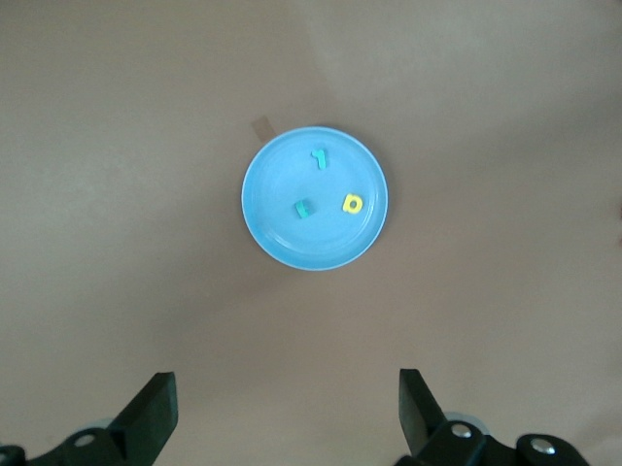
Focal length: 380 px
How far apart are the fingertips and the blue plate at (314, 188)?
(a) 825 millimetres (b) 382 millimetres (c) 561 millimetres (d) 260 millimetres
b

